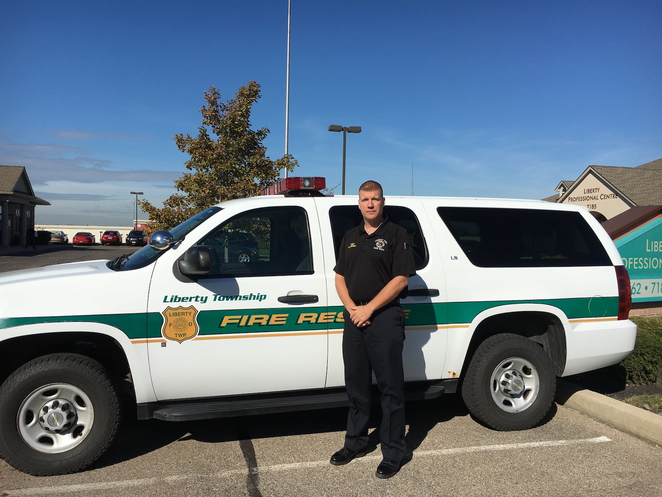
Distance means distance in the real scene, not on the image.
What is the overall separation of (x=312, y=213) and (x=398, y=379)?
143cm

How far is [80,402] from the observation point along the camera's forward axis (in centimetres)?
367

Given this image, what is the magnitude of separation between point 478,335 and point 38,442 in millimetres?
3490

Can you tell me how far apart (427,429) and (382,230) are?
1972 millimetres

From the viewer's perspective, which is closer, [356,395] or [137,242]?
[356,395]

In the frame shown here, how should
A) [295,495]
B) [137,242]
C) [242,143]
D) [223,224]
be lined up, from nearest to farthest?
1. [295,495]
2. [223,224]
3. [242,143]
4. [137,242]

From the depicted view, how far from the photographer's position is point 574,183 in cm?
3064

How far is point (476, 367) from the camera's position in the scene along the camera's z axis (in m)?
4.38

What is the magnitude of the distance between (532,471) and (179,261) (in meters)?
2.90

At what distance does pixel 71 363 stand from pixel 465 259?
3.06 meters

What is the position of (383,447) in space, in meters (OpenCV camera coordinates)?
(0.37, 1.41, 3.71)

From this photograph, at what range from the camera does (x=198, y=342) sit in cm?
373

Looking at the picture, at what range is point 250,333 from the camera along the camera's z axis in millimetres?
3818

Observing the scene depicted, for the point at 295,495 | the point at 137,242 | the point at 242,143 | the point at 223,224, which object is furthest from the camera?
the point at 137,242

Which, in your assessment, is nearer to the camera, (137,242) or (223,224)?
(223,224)

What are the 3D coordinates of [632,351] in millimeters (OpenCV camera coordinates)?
(2832, 961, 4934)

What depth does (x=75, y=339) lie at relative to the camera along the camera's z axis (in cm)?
371

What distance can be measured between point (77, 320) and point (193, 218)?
1.22 metres

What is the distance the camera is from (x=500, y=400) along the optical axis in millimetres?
4457

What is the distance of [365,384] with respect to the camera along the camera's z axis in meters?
3.77

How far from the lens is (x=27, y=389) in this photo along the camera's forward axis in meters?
3.50

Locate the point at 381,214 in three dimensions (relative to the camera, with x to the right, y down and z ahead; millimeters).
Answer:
(355, -241, 3711)
